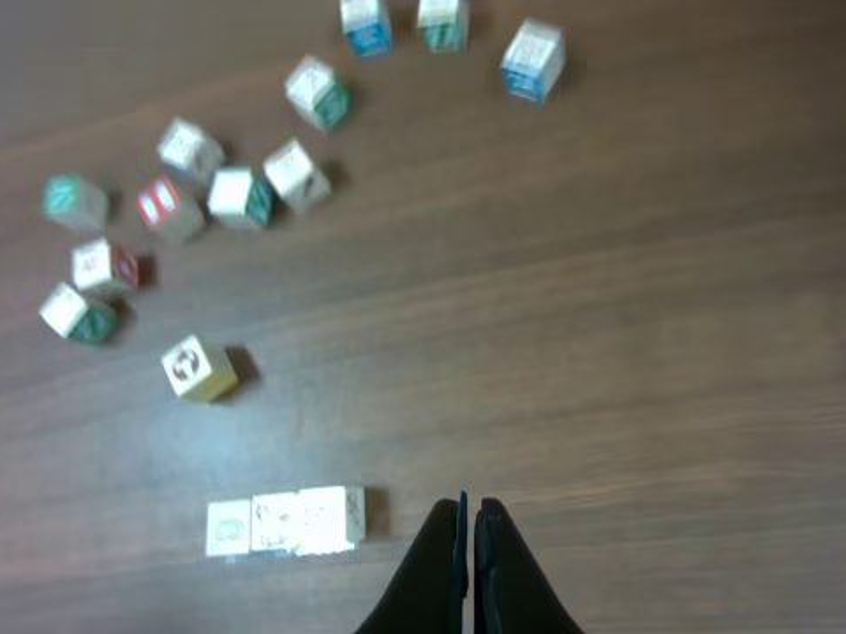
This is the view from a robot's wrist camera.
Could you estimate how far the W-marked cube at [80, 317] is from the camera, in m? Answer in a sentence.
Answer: From the viewpoint of this photo, the W-marked cube at [80, 317] is 0.410 meters away.
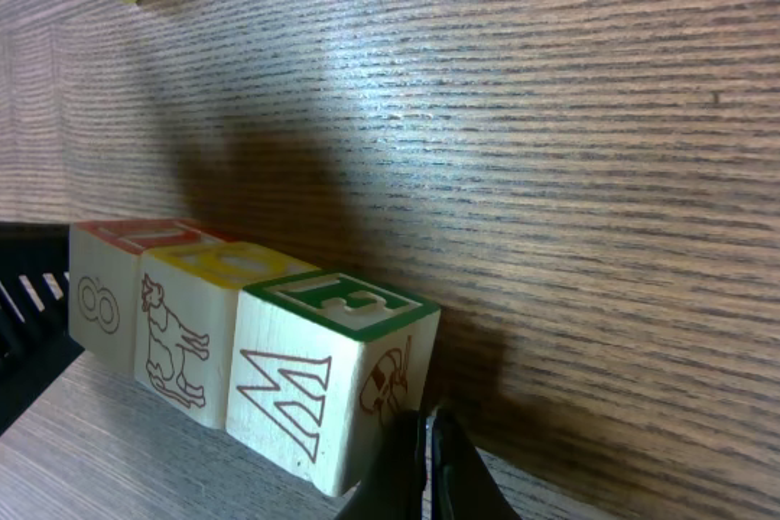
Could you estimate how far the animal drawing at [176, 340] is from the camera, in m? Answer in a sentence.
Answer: From the viewpoint of this photo, the animal drawing at [176, 340] is 0.090 meters away.
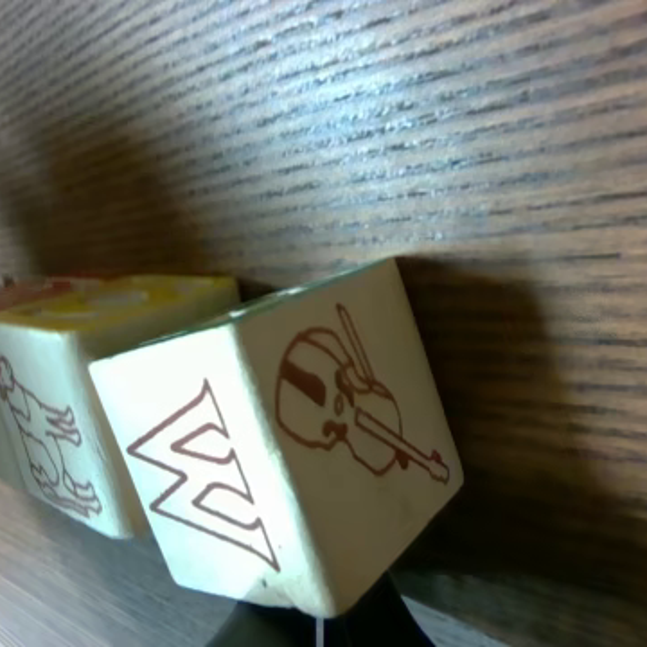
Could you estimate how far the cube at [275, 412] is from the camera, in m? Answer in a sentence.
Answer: From the viewpoint of this photo, the cube at [275, 412] is 0.055 meters away.
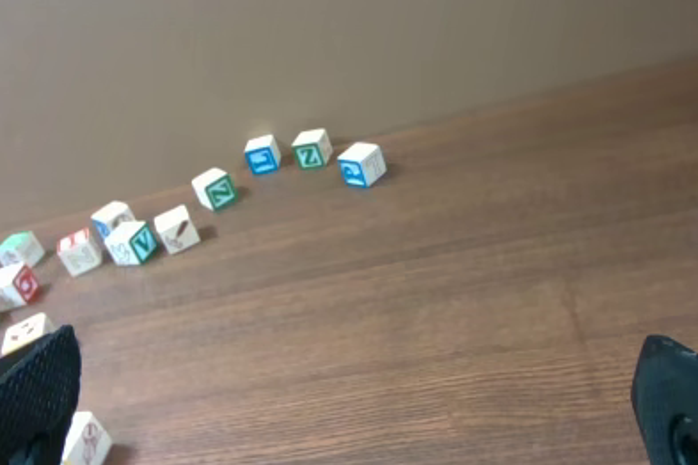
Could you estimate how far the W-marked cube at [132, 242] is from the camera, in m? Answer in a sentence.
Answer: From the viewpoint of this photo, the W-marked cube at [132, 242] is 0.523 meters away.
